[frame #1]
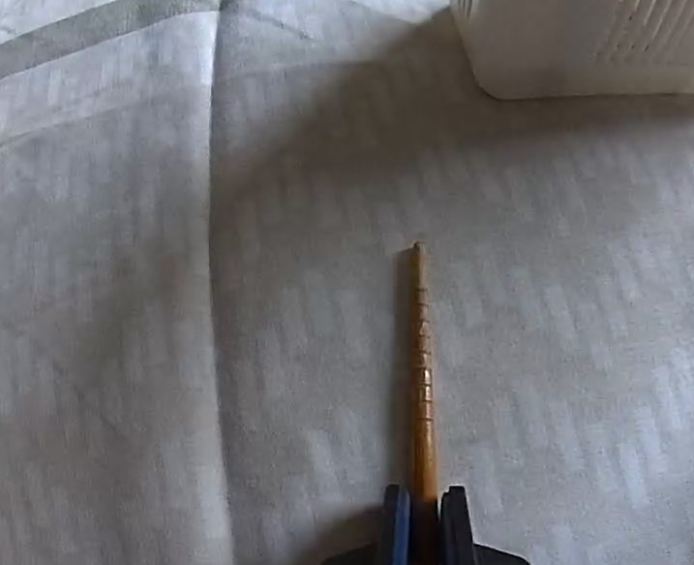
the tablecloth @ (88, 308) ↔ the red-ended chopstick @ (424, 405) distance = 0.091 meters
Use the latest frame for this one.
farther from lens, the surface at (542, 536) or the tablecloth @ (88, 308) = The tablecloth @ (88, 308)
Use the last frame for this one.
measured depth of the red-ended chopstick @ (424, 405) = 0.130 meters
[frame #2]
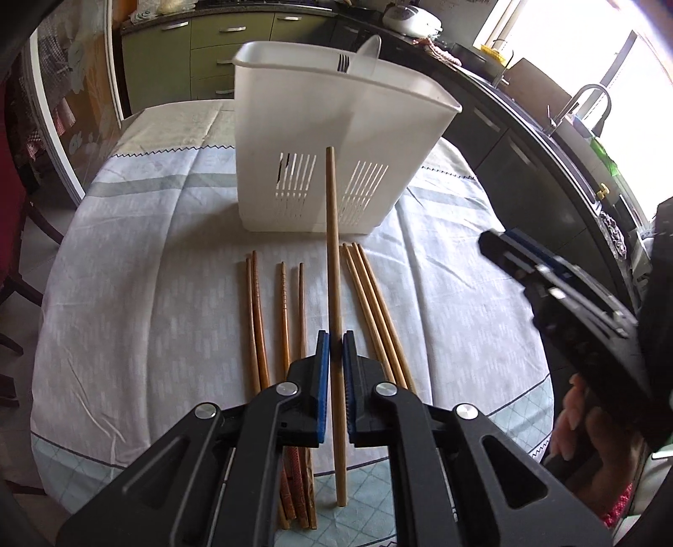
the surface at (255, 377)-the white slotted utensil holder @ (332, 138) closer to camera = The white slotted utensil holder @ (332, 138)
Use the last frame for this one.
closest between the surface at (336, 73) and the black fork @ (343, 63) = The surface at (336, 73)
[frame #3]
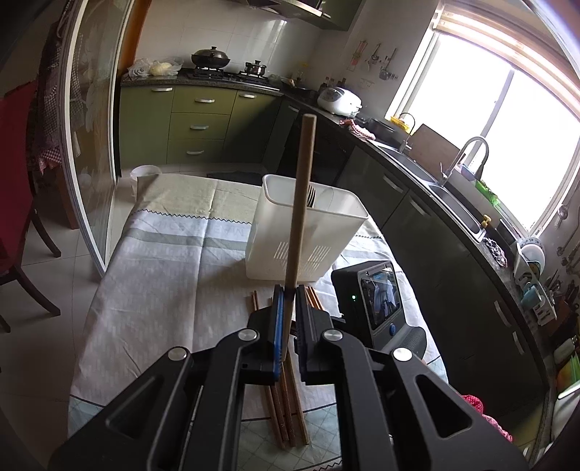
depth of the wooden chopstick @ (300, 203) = 0.105 meters
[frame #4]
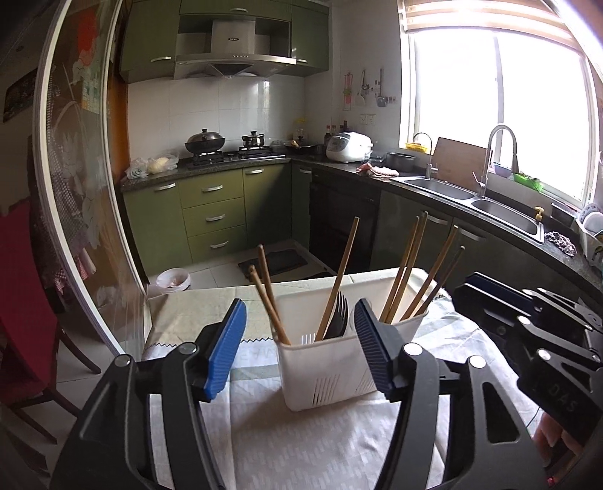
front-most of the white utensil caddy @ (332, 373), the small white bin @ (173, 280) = The white utensil caddy
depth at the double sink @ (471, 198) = 0.887 meters
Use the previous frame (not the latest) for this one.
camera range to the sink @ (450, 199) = 1.045 meters
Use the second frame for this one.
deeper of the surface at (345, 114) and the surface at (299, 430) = The surface at (345, 114)
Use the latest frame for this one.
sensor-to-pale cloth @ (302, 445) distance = 0.199 meters
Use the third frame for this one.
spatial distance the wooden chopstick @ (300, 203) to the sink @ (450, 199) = 1.350 meters
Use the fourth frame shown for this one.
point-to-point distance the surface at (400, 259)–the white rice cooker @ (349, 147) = 0.817 meters
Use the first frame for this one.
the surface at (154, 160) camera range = 0.164 meters
